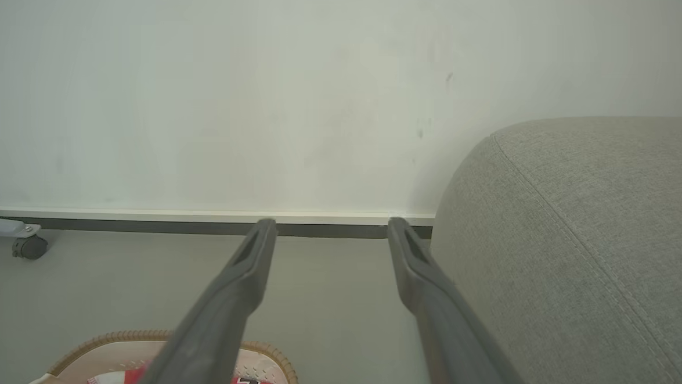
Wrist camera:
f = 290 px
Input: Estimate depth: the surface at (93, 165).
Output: 59.0 cm.
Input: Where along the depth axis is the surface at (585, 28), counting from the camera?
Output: 39.1 cm.
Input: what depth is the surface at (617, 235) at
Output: 17.8 cm.
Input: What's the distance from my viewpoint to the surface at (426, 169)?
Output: 52.8 cm.
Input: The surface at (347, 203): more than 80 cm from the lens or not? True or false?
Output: False.
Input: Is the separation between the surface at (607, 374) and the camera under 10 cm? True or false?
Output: False.
